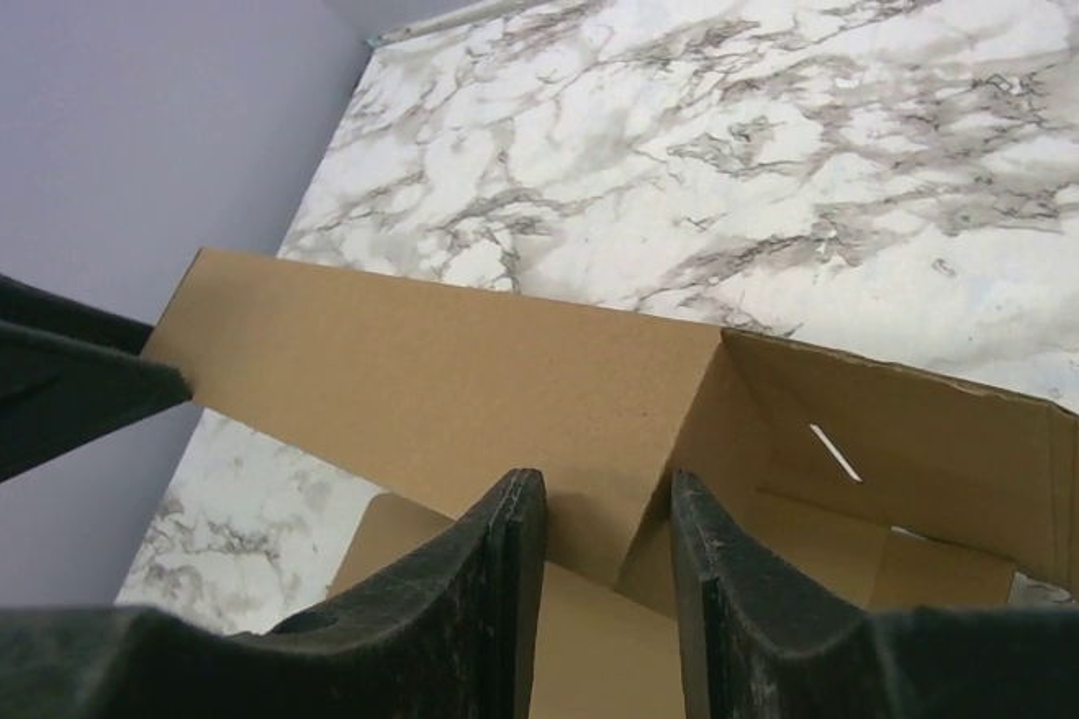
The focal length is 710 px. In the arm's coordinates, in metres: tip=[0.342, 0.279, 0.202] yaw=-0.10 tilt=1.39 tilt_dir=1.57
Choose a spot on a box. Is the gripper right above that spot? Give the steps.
Box: pixel (914, 479)
Going straight down, the gripper lands at: (611, 490)
Error right in the image ≈ 0.048 m
Error up in the image ≈ 0.027 m
Image right, in the arm's axes = (cos(yaw), sin(yaw)) = (cos(-0.10), sin(-0.10)) = (0.995, -0.100)
Image up, in the arm's axes = (-sin(yaw), cos(yaw)) = (0.100, 0.995)
Move = error right · image right + error up · image up = 0.048 · (0.995, -0.100) + 0.027 · (0.100, 0.995) = (0.050, 0.022) m
New position = tip + move = (0.342, 0.279) + (0.050, 0.022) = (0.392, 0.301) m
Distance to move = √(0.050² + 0.022²) = 0.055 m
Lined up (within 0.02 m)? 0.055 ≥ 0.02, so no
